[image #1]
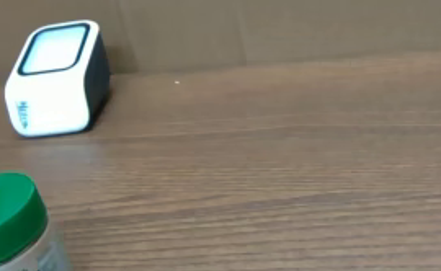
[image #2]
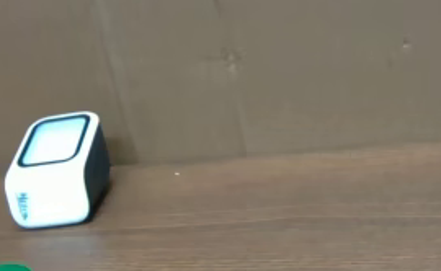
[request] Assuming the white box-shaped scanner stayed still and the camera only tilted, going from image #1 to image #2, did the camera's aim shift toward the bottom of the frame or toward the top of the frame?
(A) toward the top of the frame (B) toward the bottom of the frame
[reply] (A)
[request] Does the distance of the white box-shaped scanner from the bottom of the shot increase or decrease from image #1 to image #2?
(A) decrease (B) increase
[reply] (A)
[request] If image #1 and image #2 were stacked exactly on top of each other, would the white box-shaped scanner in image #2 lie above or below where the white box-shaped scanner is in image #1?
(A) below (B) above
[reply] (A)
